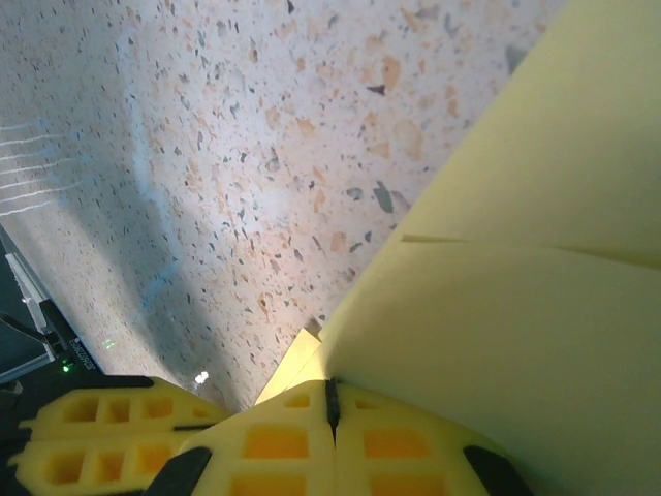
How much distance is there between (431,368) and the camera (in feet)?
0.227

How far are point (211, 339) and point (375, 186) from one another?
0.316 feet

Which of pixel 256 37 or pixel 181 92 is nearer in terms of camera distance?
pixel 256 37

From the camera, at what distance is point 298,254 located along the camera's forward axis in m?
0.085

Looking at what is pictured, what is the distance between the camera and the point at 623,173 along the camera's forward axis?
4.1 cm

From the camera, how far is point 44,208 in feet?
0.859

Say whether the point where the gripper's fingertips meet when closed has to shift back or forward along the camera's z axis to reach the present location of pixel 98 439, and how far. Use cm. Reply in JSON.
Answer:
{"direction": "forward", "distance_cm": 3.1}

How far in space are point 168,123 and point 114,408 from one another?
0.098 metres

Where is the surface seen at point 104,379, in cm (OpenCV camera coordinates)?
(-8.2, 4.6, 14.4)

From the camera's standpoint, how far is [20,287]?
562 mm

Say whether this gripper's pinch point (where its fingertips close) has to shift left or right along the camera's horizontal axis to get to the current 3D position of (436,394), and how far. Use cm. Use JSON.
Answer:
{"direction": "right", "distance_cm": 1.7}

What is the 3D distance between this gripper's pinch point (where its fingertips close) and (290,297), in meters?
0.027

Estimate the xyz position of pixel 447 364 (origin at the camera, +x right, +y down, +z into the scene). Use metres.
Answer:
(0.019, 0.018, 0.066)

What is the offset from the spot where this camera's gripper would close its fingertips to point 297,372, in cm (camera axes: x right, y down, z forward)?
(-1.0, -0.4, 1.0)

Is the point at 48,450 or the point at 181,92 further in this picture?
the point at 48,450

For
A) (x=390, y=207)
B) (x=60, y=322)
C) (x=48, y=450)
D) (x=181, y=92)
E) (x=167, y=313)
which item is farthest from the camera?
(x=60, y=322)

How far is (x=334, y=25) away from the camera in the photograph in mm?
59

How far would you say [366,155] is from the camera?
6.4cm

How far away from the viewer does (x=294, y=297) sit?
0.092 meters

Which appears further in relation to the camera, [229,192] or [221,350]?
[221,350]

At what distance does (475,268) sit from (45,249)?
14.20 inches

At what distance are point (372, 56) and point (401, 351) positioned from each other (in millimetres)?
49

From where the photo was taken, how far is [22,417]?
0.124 meters

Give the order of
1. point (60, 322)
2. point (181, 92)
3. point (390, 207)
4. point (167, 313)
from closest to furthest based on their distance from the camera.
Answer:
point (390, 207) < point (181, 92) < point (167, 313) < point (60, 322)

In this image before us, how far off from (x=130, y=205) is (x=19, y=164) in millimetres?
193

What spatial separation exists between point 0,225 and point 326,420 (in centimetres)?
58.3

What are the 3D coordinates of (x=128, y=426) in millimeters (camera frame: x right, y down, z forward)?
(-66, 57, 131)
